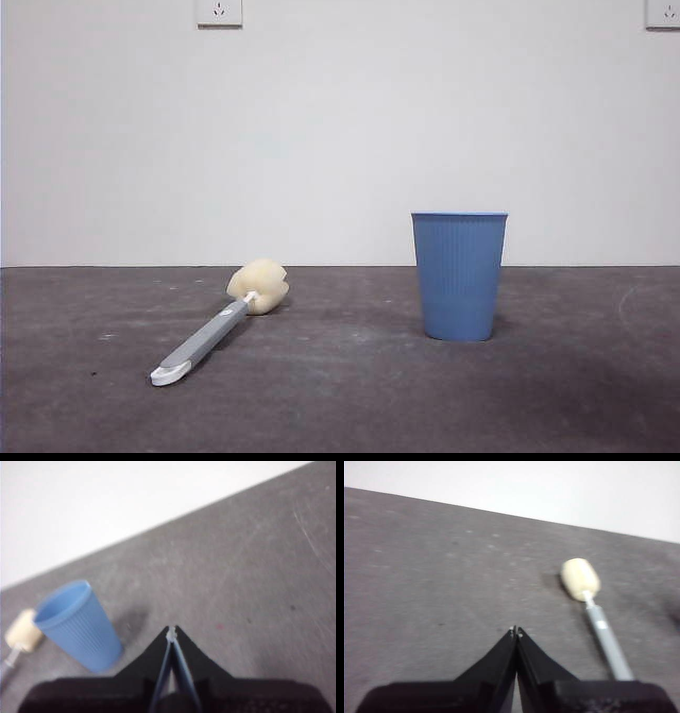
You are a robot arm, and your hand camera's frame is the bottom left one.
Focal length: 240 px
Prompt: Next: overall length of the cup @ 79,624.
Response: About 12.8 cm.

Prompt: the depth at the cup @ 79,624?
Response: 28.3 cm from the camera.

